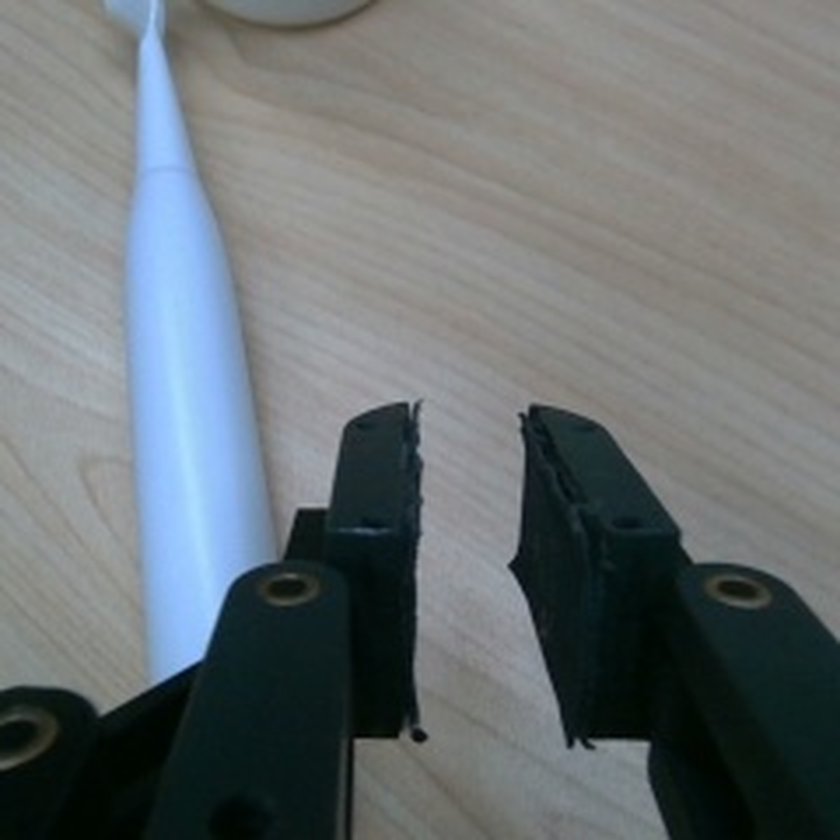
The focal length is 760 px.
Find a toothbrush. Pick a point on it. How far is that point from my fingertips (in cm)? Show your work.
Where the fingertips would meet: pixel (464, 463), depth ≈ 11.2 cm
Toothbrush: pixel (183, 383), depth ≈ 15.2 cm
Forward = object depth - fingertip depth = 15.2 - 11.2 = 4.0 cm
Right of the fingertips ≈ -5.3 cm
Down from the fingertips ≈ -1.4 cm
Total distance = sqrt(forward^2 + right^2 + down^2) = sqrt(4.0^2 + (-5.3)^2 + (-1.4)^2) = 6.8 cm
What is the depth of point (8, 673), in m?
0.146
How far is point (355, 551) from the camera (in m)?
0.076
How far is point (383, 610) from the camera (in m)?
0.077
